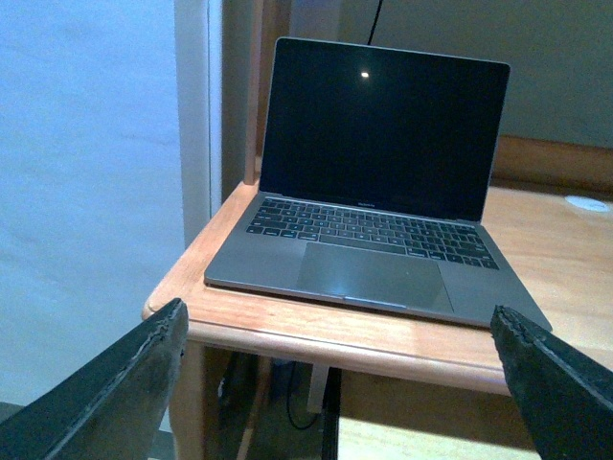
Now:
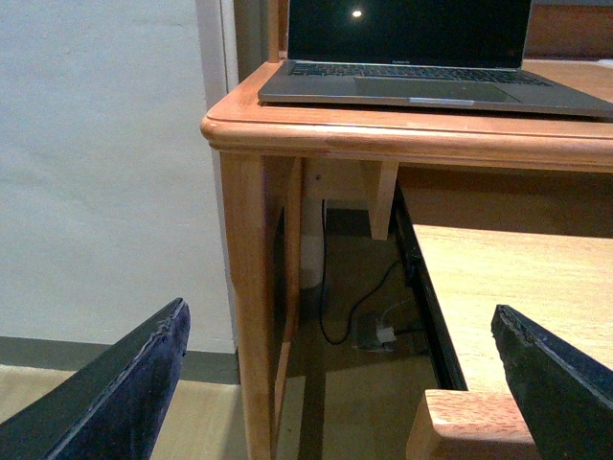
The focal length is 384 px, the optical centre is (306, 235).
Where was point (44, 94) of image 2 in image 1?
[31, 187]
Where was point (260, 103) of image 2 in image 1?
[205, 283]
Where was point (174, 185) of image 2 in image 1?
[147, 278]
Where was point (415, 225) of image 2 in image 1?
[342, 420]
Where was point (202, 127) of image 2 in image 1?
[142, 315]
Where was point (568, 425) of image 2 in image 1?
on the gripper
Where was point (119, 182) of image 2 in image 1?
[94, 269]
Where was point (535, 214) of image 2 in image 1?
[463, 409]
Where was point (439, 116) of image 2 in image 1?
[371, 319]
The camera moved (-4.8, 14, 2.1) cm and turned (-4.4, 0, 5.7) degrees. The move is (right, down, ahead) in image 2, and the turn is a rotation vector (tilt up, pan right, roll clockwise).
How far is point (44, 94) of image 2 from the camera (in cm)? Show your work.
Match in image 1: (31, 187)
Lens distortion: small
Without the rotation = (31, 187) rotated by (4.4, 0, -5.7) degrees = (23, 185)
Disparity in y = 185 - 94 = 91 px
Pixels from centre = 185 - 235 = -50 px
Depth = (focal length × move down - pixels from centre × move ahead) / disparity = (384 × 14 - (-50) × 2.1) / 91 = (5376 - (-105)) / 91 = 5481 / 91 = 60.2 cm
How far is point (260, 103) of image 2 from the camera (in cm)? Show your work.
Match in image 1: (205, 283)
Lens distortion: small
Without the rotation = (205, 283) rotated by (4.4, 0, -5.7) degrees = (210, 263)
Disparity in y = 263 - 103 = 160 px
Pixels from centre = 263 - 235 = 28 px
Depth = (focal length × move down - pixels from centre × move ahead) / disparity = (384 × 14 - 28 × 2.1) / 160 = (5376 - 58.8) / 160 = 5317.2 / 160 = 33.2 cm
